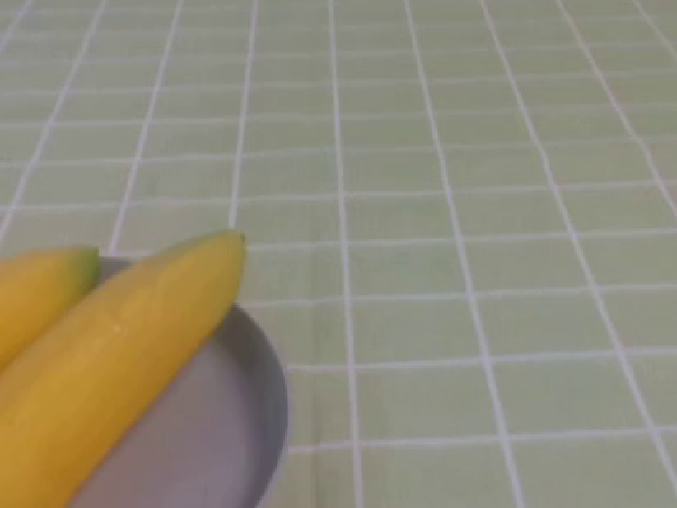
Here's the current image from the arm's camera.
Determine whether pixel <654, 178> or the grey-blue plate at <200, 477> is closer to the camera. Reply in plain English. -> The grey-blue plate at <200, 477> is the nearer one.
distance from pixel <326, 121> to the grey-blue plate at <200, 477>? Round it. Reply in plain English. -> It comes to 25 centimetres.
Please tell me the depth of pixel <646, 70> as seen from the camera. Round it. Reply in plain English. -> Depth: 55 centimetres.
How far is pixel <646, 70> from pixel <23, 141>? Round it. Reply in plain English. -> Roughly 33 centimetres in a straight line.
